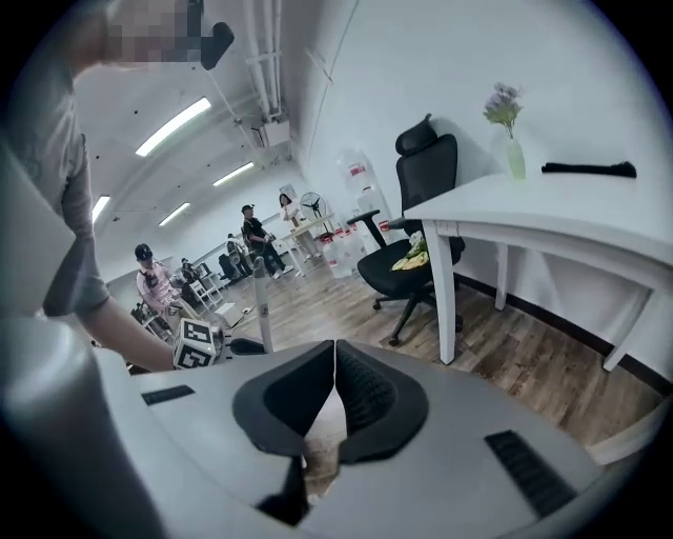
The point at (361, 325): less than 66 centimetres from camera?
no

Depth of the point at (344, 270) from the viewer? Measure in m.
2.105 metres

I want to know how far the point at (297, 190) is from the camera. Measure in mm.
4881 millimetres

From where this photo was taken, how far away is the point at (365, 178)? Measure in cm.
150.1 centimetres

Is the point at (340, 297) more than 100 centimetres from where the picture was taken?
yes

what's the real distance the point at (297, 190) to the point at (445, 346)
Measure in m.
5.471 metres

